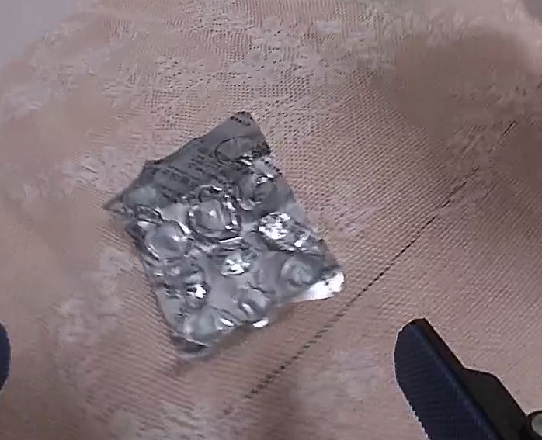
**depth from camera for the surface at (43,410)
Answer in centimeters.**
roughly 17.6 centimeters

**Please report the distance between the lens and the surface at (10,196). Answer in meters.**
roughly 0.237 meters

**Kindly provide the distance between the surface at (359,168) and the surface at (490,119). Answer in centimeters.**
roughly 7.5 centimeters

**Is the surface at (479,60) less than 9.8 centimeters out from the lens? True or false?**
false

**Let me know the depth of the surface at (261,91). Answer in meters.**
roughly 0.250 meters

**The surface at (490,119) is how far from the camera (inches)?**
roughly 8.7 inches

